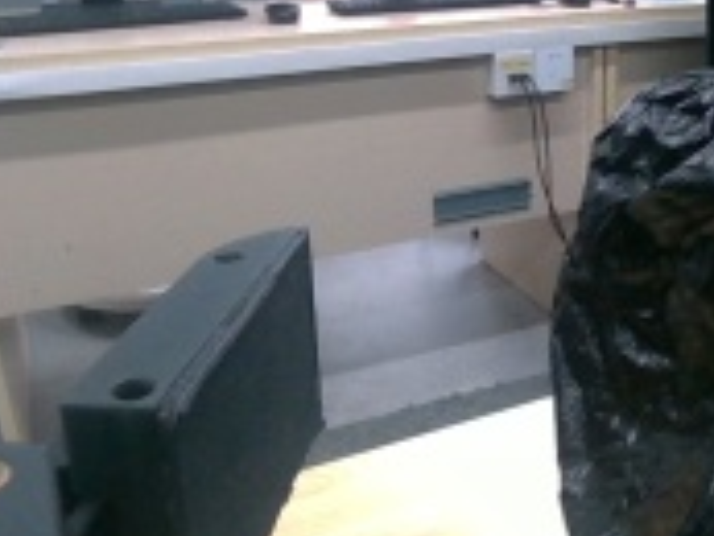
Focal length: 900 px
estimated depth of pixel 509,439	0.62 m.
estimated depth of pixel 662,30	1.69 m.
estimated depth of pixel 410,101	1.61 m.
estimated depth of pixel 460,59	1.60 m.
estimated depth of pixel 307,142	1.59 m.
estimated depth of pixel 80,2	1.84 m.
